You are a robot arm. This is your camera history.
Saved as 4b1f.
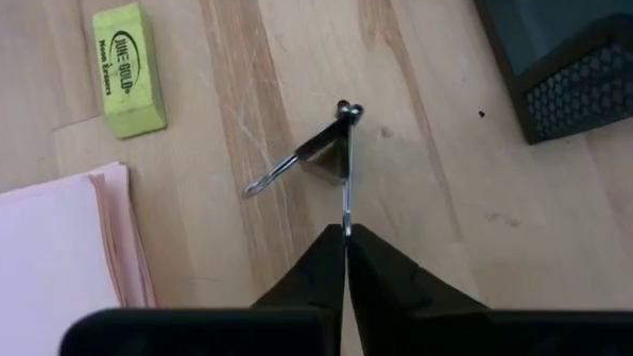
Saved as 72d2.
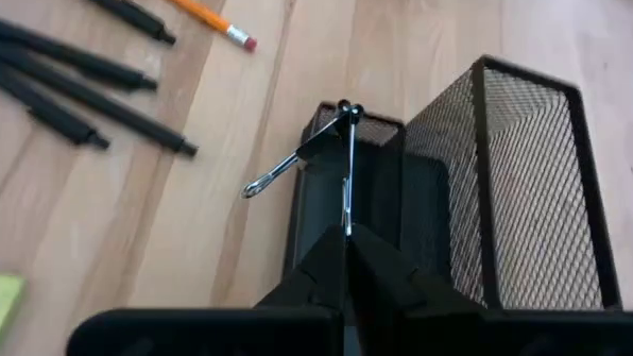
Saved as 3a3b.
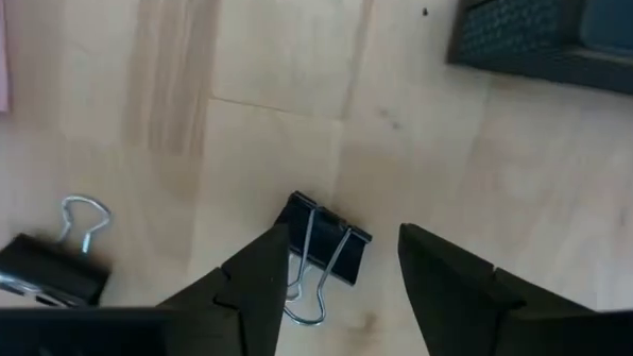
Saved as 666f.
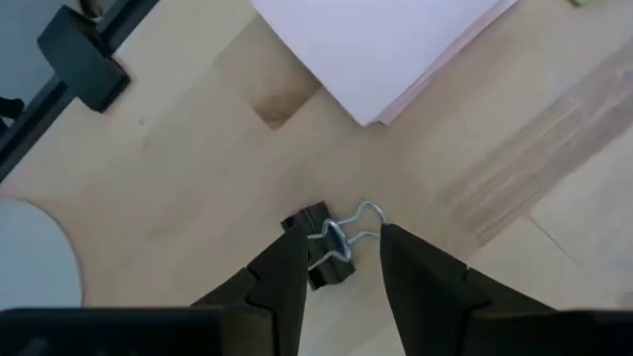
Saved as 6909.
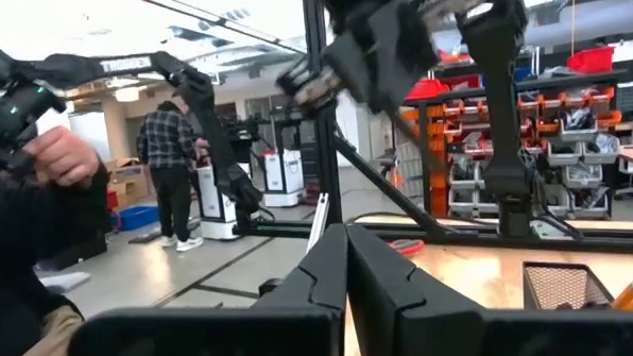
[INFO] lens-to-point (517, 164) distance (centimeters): 58.3
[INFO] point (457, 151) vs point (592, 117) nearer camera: point (592, 117)
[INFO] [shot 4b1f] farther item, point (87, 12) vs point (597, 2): point (87, 12)
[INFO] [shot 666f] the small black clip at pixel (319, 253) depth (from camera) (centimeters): 14.6
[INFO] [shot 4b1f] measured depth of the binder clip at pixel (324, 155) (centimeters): 11.7
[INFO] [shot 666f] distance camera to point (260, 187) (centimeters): 15.7
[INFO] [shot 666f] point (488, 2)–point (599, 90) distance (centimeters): 5.3
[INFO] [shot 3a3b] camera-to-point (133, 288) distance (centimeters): 12.4
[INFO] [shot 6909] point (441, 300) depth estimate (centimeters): 5.9
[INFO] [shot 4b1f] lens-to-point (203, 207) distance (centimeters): 12.5
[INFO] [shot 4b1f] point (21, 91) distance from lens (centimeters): 13.7
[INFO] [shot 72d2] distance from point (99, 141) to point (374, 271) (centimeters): 17.1
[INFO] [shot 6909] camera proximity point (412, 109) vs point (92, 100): point (412, 109)
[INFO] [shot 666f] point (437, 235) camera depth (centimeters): 14.1
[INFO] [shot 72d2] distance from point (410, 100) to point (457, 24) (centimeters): 10.2
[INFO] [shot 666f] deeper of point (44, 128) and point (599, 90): point (44, 128)
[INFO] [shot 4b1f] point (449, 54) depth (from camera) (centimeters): 12.1
